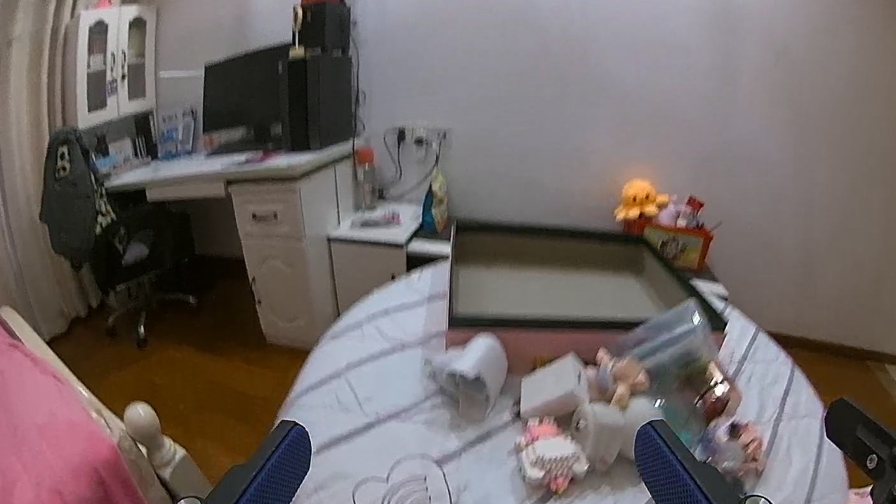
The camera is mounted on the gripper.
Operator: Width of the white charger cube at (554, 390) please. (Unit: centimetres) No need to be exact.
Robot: The white charger cube at (554, 390): about 6 centimeters.
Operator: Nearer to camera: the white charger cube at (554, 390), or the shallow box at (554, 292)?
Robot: Pretty sure it's the white charger cube.
